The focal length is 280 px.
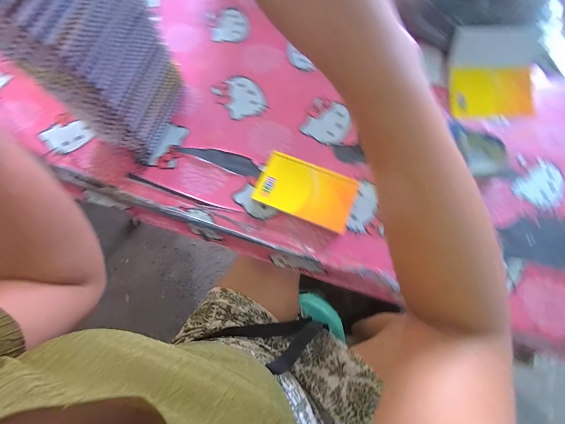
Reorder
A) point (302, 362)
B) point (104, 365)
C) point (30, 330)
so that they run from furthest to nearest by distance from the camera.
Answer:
point (302, 362) > point (30, 330) > point (104, 365)

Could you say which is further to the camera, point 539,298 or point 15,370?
point 539,298

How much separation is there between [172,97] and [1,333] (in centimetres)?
34.3

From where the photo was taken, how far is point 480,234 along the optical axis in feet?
0.564

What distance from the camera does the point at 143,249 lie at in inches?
48.88

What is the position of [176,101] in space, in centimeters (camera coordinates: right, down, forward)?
(-16.3, -16.9, 44.2)

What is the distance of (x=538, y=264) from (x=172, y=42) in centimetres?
64.5

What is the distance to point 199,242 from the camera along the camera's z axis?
1.255 meters

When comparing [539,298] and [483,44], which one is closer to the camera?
[539,298]

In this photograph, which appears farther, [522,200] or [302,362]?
[302,362]

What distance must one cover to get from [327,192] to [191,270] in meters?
1.017

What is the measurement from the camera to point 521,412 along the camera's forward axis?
1.052m

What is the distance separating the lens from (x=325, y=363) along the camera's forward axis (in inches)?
19.51

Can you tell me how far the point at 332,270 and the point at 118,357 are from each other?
9.79 inches

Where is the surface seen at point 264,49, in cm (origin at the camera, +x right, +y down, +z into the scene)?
(-3.1, -28.0, 49.5)

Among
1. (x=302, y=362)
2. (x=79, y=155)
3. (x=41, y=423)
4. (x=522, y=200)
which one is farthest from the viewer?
(x=302, y=362)

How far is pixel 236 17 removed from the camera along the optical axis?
0.514 metres

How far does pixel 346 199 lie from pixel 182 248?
3.433 ft

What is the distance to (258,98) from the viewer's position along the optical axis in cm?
46.0

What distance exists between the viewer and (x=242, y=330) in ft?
1.564

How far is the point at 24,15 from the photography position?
233 millimetres

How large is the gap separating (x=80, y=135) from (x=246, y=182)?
0.269 m

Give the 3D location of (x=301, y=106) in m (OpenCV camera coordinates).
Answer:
(0.030, -0.166, 0.449)
